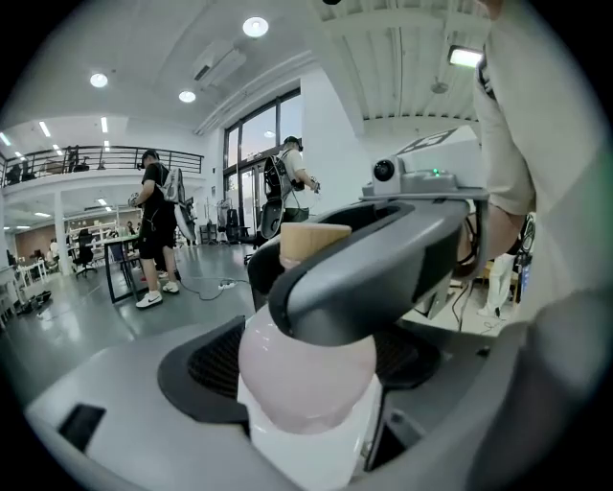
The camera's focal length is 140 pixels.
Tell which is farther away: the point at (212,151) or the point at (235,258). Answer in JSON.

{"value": "point at (212,151)"}

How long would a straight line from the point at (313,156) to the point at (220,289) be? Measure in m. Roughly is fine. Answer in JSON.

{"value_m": 3.0}

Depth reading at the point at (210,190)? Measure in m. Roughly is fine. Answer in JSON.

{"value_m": 4.7}

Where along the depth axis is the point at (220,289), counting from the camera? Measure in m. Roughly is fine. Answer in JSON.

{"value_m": 1.6}

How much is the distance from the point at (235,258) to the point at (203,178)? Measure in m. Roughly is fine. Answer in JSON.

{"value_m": 4.3}

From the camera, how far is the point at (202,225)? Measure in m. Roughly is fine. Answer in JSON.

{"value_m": 4.9}

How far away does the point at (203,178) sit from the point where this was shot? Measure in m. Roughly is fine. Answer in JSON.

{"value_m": 4.8}

